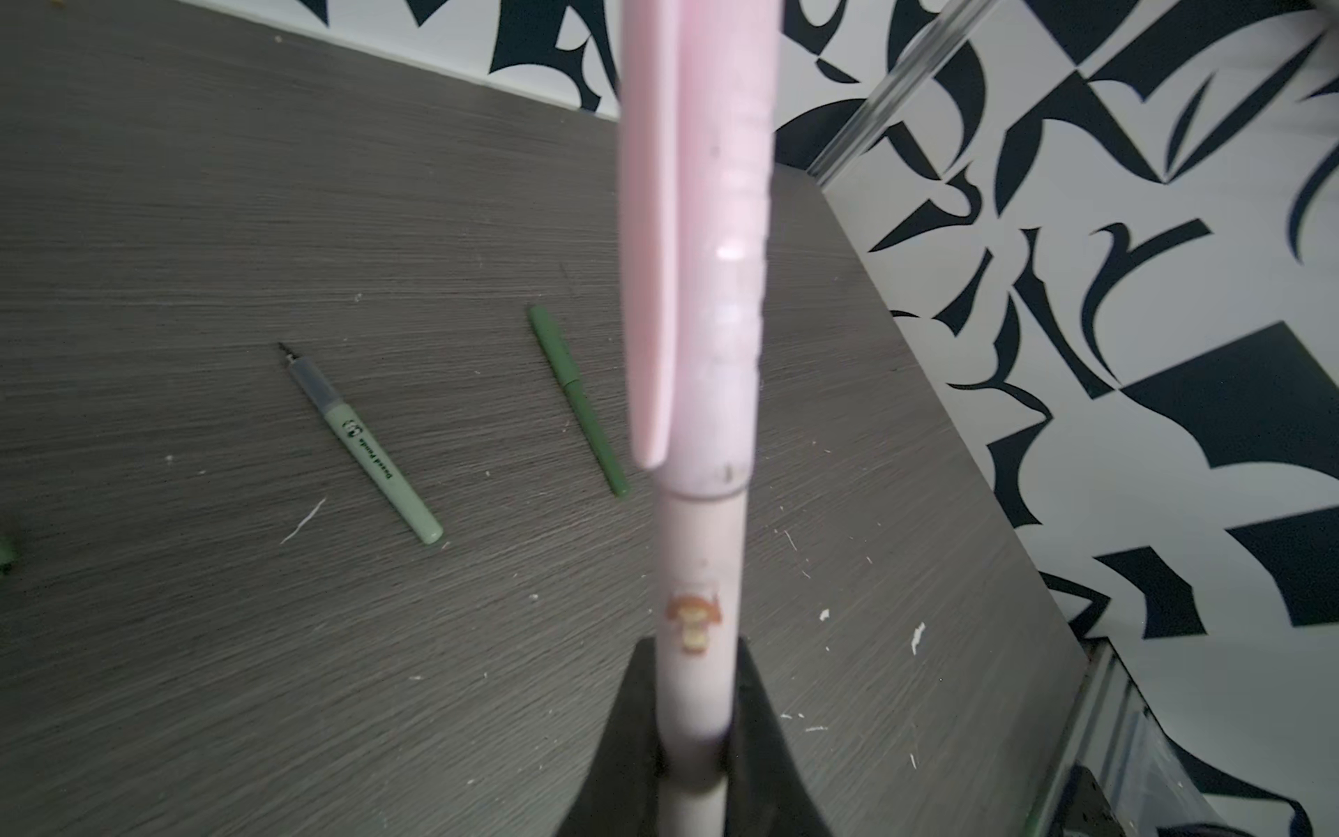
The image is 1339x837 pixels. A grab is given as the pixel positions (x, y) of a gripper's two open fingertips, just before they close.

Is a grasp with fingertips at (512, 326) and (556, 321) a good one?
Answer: No

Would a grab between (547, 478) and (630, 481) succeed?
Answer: No

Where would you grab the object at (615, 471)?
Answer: [[553, 409], [594, 395]]

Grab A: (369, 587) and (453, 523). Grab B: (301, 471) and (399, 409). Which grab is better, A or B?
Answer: B

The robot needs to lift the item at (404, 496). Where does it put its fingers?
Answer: [[327, 469], [394, 432]]

